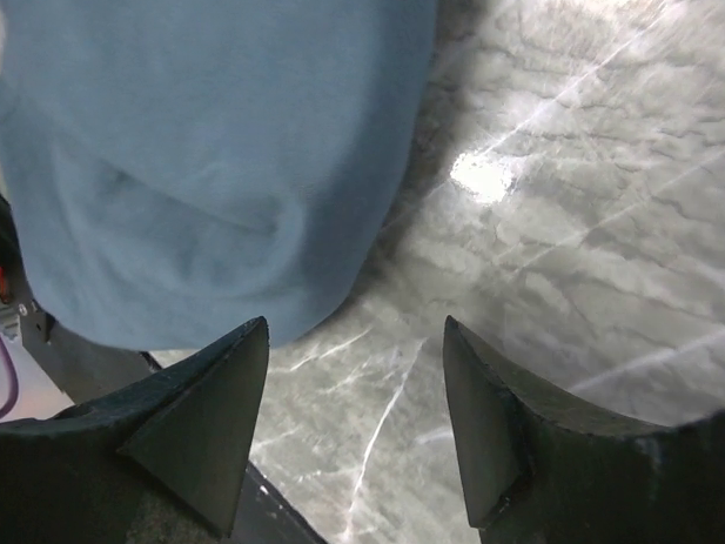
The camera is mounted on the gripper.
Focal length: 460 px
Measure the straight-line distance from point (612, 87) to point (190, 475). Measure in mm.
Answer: 131 millimetres.
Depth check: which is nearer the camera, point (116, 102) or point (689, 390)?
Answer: Point (689, 390).
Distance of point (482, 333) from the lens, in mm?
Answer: 156 millimetres.
